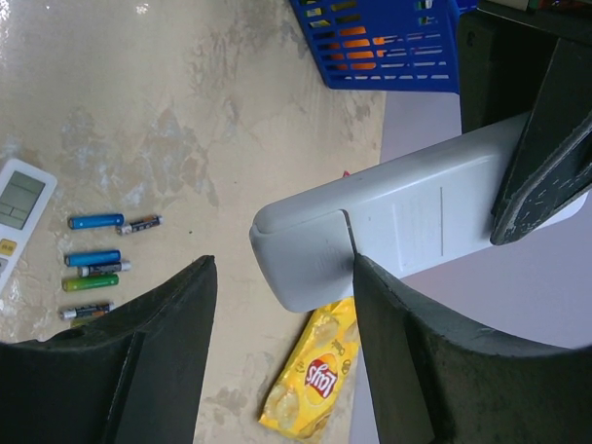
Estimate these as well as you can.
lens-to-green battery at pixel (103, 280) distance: 12.9 inches.
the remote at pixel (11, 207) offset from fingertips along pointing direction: 3.6 inches.
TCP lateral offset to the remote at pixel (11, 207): Left 7.6 inches.
